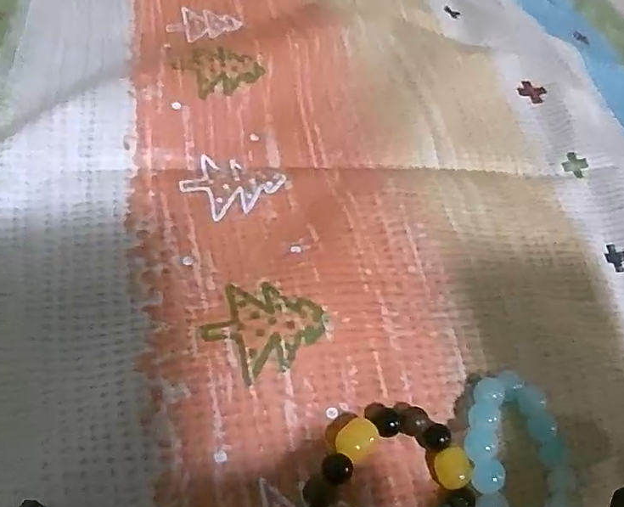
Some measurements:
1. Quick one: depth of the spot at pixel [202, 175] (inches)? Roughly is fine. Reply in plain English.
The spot at pixel [202, 175] sits about 8 inches away.
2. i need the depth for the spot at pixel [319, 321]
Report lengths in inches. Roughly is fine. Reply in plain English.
Maybe 7 inches.
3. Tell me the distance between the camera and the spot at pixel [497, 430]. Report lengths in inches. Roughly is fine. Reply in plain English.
It's 7 inches away.
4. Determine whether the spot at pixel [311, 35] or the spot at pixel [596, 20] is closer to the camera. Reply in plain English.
It's the spot at pixel [311, 35].
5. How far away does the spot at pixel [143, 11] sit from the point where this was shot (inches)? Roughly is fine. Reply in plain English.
11 inches.
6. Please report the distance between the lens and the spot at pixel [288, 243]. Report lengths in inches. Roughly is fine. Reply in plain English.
The depth is 8 inches.
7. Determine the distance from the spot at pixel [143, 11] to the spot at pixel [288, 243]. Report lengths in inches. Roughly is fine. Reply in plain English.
I'd say 7 inches.
